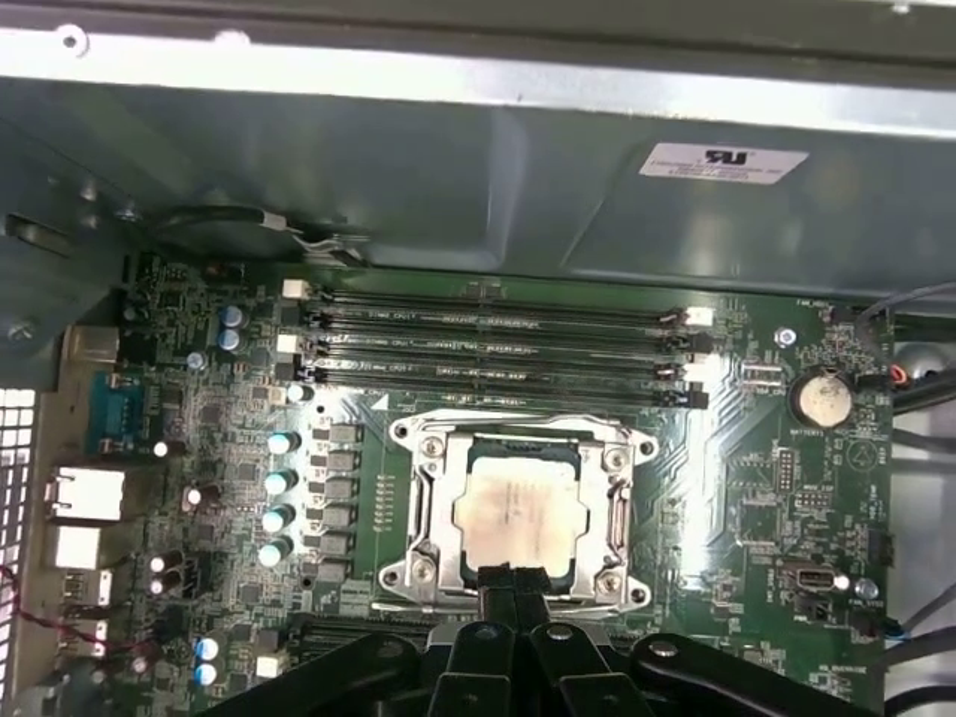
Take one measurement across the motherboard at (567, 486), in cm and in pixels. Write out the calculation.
True span ≈ 30.9 cm
Edge pixels: (57, 486), (888, 486)
Apparent span = 888 − 57 = 831 px
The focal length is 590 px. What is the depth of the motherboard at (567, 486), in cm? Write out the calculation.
Distance = focal length × true span ÷ apparent span = 590 × 30.9 ÷ 831 = 21.9 cm
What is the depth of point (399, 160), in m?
0.14
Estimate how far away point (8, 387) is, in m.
0.18
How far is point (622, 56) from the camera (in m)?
0.09
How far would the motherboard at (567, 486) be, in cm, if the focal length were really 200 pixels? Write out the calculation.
Distance = focal length × true span ÷ apparent span = 200 × 30.9 ÷ 831 = 7.4 cm
